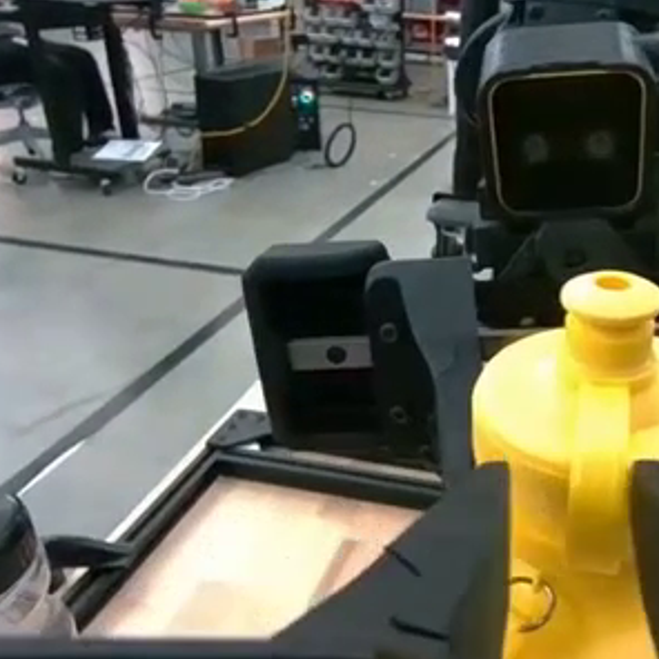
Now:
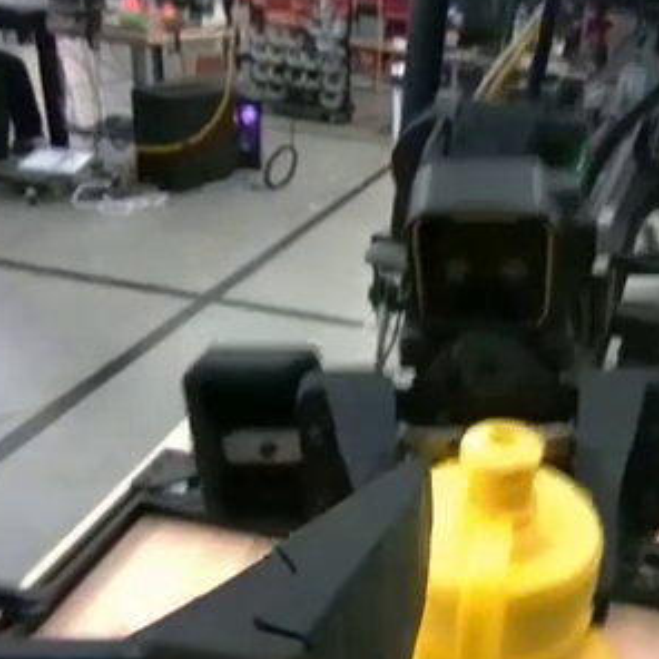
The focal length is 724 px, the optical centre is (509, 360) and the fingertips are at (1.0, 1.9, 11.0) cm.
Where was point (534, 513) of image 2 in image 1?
[653, 377]
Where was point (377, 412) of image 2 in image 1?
[455, 302]
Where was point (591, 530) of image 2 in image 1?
out of view
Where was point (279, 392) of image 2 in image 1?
[346, 295]
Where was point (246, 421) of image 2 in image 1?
[312, 333]
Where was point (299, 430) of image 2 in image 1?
[369, 334]
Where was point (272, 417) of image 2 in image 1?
[340, 330]
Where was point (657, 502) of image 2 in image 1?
out of view
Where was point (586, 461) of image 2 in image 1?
out of view
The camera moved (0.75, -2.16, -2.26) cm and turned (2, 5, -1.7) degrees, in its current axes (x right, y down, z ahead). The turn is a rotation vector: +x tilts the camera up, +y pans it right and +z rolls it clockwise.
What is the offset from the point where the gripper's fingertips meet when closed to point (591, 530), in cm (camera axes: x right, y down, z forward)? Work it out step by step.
Same point in image 1: out of view, so can't triangulate
Depth ≈ 15.2 cm
Right of the camera = (x − centre x) × depth ÷ focal length = (591 − 509) × 15.2 ÷ 724 = 1.7 cm
Down from the camera = (y − centre y) × depth ÷ focal length = (530 − 360) × 15.2 ÷ 724 = 3.6 cm
Offset = (right, down, depth) − fingertips = (1.7, 3.6, 15.2) − (1.0, 1.9, 11.0) = (0.7, 1.7, 4.2) cm
Would closing now pinch that exact spot? no
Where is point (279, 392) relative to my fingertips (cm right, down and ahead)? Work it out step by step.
Same point in image 1: (346, 295)
Lens distortion: small
Corrected for the turn = (346, 295) rotated by (-2, -5, 1.7) degrees = (280, 313)
Parallax in y = 313 − 392 = -79 px
Pixels from centre = 313 − 360 = -47 px
Depth = (focal length × move down − pixels from centre × move ahead) ÷ parallax = (724 × (-2.16) − (-47) × (-2.26)) ÷ (-79) = (-1563.84 − 106.22) ÷ (-79) = -1670.06 ÷ (-79) = 21.1 cm
Right of the camera = (x − centre x) × depth ÷ focal length = (279 − 509) × 21.1 ÷ 724 = -6.7 cm
Down from the camera = (y − centre y) × depth ÷ focal length = (392 − 360) × 21.1 ÷ 724 = 0.9 cm
Offset = (right, down, depth) − fingertips = (-6.7, 0.9, 21.1) − (1.0, 1.9, 11.0) = (-7.7, -1.0, 10.1) cm
Would closing now pinch that exact spot? no
